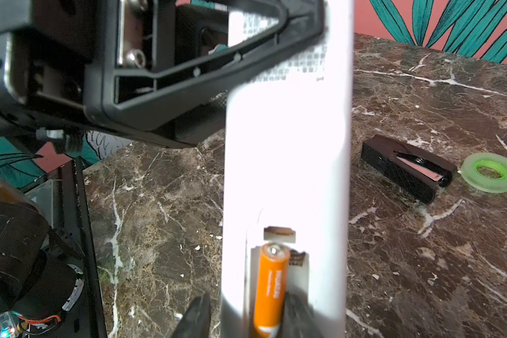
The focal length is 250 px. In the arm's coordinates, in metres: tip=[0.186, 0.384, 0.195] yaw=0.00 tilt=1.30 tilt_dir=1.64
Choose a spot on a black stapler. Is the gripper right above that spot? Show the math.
Black stapler: pixel (402, 169)
Where the gripper would land: (241, 309)
Gap right in the image ≈ 0.167 m
Gap up in the image ≈ 0.184 m
Image right, in the arm's axes = (cos(yaw), sin(yaw)) = (cos(0.00), sin(0.00)) = (1.000, 0.000)
Image up, in the arm's axes = (-sin(yaw), cos(yaw)) = (0.000, 1.000)
Move = gap right × image right + gap up × image up = 0.167 × (1.000, 0.000) + 0.184 × (0.000, 1.000) = (0.167, 0.184) m
Target = tip + move = (0.186, 0.384) + (0.167, 0.184) = (0.353, 0.568) m
Distance to move = √(0.167² + 0.184²) = 0.248 m
Lined up (within 0.02 m)? 0.248 ≥ 0.02, so no
